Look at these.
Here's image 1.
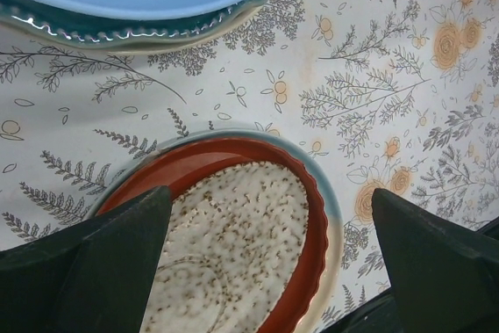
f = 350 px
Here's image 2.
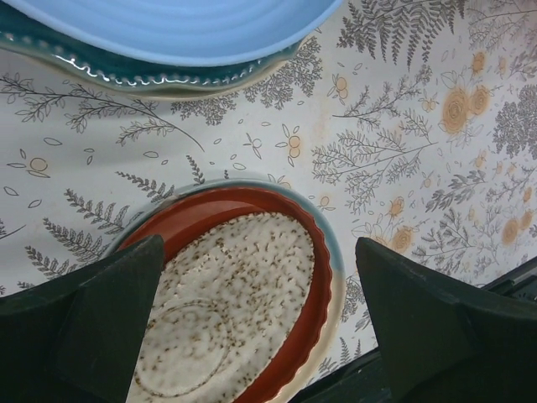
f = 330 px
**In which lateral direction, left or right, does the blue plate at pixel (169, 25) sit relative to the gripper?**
left

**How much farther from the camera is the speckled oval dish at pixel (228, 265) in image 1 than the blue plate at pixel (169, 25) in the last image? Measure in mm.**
104 mm

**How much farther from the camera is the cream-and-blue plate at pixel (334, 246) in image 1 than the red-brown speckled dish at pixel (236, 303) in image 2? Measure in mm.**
57 mm

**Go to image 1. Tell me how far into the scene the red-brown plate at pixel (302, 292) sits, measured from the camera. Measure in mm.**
approx. 264 mm

